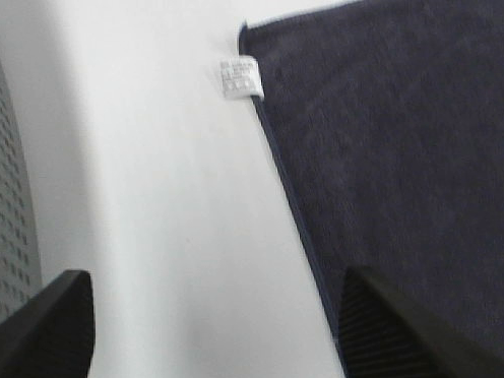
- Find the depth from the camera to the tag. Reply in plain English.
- The tag has a depth from the camera of 13 inches.
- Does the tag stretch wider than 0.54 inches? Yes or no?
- yes
